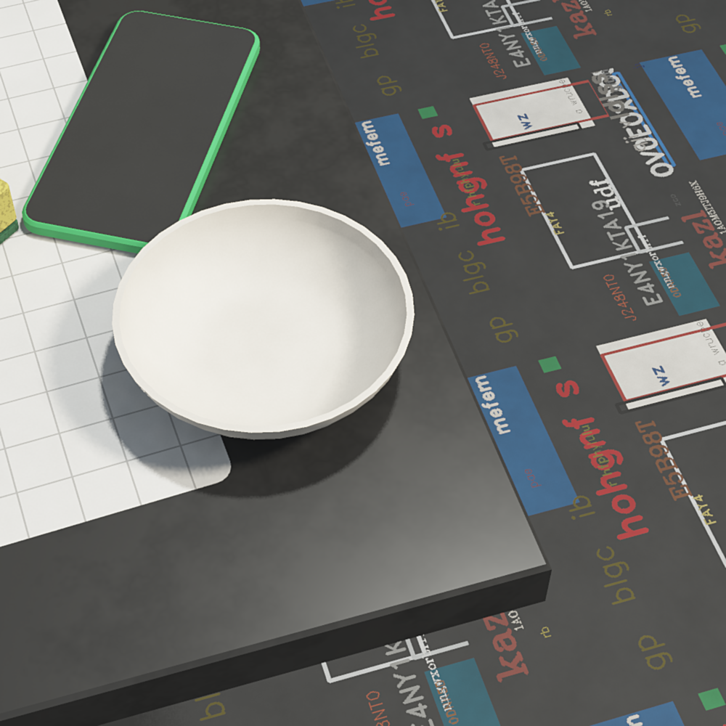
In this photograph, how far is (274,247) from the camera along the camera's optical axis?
2.298 feet

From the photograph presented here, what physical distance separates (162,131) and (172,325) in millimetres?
121

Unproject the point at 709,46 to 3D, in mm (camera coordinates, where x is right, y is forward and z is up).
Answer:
(428, 1920, 391)

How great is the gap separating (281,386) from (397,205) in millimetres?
1104

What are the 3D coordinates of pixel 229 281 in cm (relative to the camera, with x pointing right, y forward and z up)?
(-6.0, 69.7, 3.7)

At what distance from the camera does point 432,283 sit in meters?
1.681

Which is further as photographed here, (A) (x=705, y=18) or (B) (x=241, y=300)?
(A) (x=705, y=18)

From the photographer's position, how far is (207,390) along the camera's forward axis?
2.179 feet

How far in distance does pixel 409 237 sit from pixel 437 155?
0.132 m

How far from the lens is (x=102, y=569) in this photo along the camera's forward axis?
2.018 feet

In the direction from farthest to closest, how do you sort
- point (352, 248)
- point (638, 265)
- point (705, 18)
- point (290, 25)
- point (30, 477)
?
point (705, 18)
point (638, 265)
point (290, 25)
point (352, 248)
point (30, 477)

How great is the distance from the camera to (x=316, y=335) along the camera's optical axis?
0.683 m

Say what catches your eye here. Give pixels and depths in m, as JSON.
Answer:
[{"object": "bowl", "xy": [263, 318], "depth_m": 0.688}]

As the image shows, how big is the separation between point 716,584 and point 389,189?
1.937ft

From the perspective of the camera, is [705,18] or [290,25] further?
[705,18]

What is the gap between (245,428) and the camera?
0.618 meters

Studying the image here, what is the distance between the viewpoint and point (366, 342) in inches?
26.55

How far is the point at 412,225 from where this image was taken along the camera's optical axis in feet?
5.684
